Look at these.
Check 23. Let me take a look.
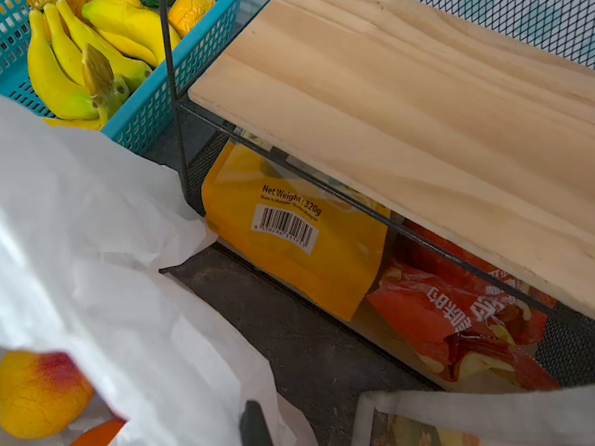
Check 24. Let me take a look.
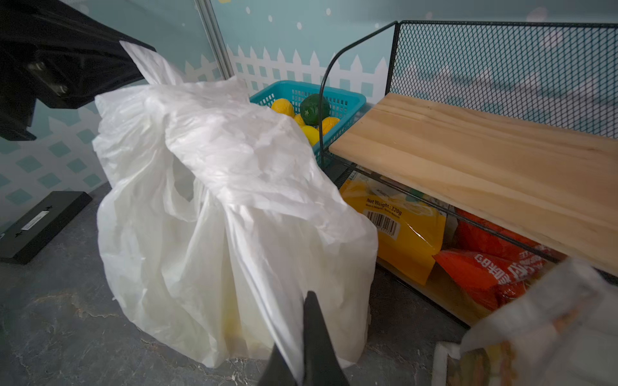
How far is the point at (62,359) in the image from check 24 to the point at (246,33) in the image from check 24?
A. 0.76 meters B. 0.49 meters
A.
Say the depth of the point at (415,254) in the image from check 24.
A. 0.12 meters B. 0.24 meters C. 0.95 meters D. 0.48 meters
B.
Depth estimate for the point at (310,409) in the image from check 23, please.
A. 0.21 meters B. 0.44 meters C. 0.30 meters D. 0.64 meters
C.
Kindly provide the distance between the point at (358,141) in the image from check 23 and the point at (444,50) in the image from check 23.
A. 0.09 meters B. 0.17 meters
A.
